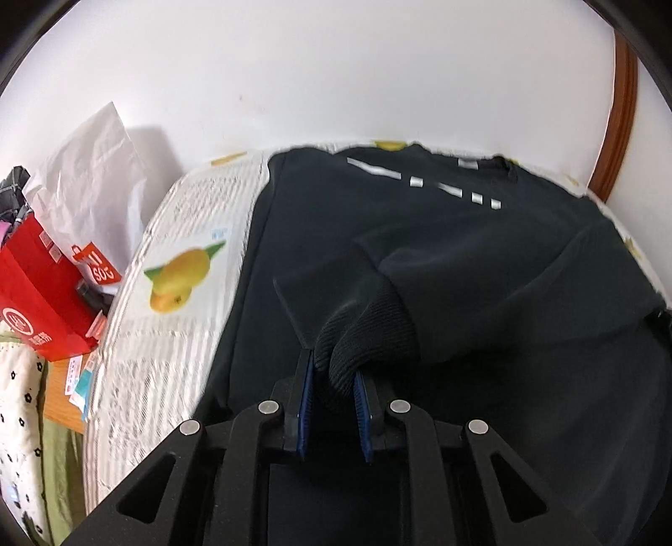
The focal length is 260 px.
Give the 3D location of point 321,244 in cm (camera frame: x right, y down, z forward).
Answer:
(-0.7, -3.3, 17.7)

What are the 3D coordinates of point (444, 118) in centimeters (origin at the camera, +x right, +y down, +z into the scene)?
(18.7, -28.4, 32.3)

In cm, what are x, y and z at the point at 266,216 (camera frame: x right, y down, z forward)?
(-5.3, -6.1, 19.8)

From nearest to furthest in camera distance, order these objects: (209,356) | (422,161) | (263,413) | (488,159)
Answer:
1. (263,413)
2. (209,356)
3. (422,161)
4. (488,159)

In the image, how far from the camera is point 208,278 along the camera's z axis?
0.182 metres

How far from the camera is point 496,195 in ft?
0.782

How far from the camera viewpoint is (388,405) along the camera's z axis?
0.247 feet

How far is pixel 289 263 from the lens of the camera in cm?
16.7

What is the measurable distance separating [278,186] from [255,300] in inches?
4.73

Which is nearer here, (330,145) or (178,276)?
(178,276)

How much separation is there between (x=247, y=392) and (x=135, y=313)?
127mm

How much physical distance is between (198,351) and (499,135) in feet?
1.811

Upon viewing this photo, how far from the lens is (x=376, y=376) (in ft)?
0.306

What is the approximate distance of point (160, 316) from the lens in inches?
6.37

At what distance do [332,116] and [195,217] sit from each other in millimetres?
246

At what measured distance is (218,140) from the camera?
0.318m

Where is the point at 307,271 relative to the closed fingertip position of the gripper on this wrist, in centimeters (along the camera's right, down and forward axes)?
(-1.5, -4.7, 3.0)

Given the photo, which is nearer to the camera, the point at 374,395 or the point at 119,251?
the point at 374,395

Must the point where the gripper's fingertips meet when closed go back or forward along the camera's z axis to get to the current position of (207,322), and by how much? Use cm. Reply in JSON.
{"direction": "forward", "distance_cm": 3.1}

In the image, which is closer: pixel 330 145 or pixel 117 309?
pixel 117 309

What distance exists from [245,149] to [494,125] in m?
0.436

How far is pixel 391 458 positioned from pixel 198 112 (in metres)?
0.435

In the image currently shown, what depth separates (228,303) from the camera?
0.563 feet

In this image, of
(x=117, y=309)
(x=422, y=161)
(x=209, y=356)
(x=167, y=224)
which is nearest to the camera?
(x=209, y=356)

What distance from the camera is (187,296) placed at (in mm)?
172

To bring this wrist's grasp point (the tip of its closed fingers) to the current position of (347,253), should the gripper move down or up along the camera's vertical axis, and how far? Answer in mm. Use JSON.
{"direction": "up", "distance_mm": 60}

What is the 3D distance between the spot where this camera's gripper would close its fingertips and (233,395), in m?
0.057
